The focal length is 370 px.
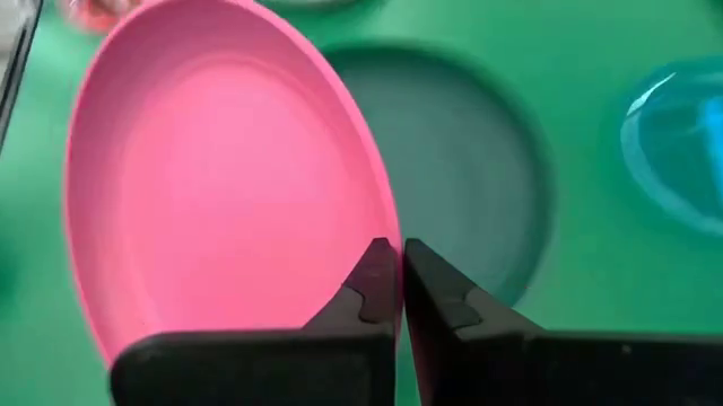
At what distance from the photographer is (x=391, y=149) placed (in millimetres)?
280

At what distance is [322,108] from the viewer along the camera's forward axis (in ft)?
0.400

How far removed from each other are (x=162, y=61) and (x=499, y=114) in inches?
8.45

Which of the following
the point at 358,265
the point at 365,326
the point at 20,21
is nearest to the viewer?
the point at 365,326

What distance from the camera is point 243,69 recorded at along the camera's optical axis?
138mm

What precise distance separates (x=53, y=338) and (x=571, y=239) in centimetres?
38.9

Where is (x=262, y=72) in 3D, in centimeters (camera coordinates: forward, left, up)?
(13.4, 3.6, 4.8)

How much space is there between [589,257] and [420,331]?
0.231m

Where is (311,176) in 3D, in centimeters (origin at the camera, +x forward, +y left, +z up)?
(12.8, 1.8, 1.0)

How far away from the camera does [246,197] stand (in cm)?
14.2

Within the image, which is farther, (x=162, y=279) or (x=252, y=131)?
(x=162, y=279)

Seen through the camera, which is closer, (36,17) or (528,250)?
(528,250)

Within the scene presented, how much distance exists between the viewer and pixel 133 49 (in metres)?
0.146

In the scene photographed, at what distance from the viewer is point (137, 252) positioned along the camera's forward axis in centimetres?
17.3

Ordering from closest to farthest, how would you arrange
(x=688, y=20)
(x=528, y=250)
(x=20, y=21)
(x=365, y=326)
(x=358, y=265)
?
(x=365, y=326)
(x=358, y=265)
(x=528, y=250)
(x=688, y=20)
(x=20, y=21)

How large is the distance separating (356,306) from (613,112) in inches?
13.06

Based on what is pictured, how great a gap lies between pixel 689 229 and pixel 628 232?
42 millimetres

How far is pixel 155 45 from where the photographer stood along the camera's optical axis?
144 millimetres

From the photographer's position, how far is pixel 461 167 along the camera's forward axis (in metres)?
0.263

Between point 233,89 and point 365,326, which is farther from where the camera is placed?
point 233,89

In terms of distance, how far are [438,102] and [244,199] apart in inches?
7.20

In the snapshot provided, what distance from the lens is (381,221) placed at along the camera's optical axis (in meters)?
0.108

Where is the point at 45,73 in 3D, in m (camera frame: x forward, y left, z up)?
(0.388, 0.338, 0.140)
